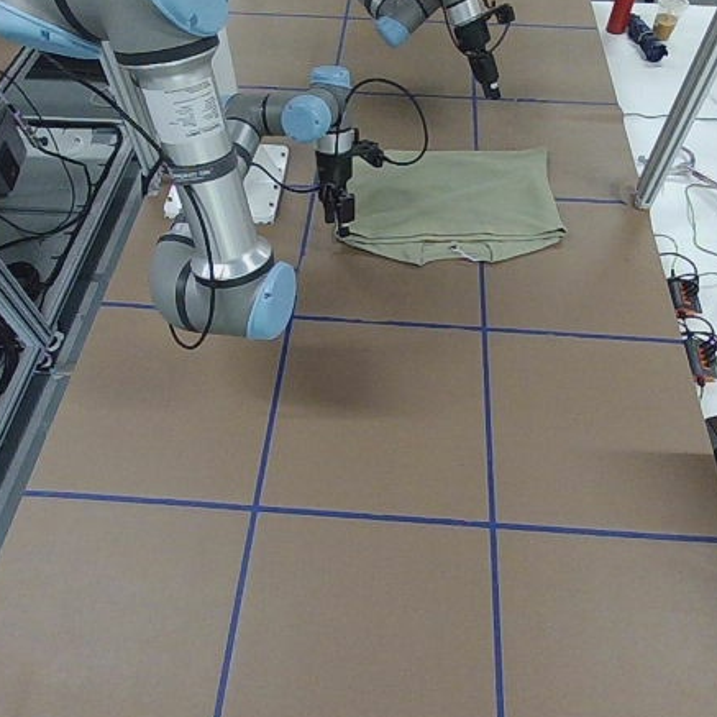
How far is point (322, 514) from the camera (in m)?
1.02
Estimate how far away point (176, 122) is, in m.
0.69
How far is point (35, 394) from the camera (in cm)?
209.9
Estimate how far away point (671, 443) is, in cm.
108.9
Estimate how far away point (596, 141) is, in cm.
158.0
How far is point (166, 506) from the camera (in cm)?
102.2
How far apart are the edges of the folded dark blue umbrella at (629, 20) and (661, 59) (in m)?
0.21
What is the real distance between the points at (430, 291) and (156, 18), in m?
0.79
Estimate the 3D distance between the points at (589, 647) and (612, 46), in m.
1.90
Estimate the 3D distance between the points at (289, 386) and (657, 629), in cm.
72.4
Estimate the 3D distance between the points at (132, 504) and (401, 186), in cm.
91.7
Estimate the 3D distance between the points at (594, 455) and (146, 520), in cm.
78.0
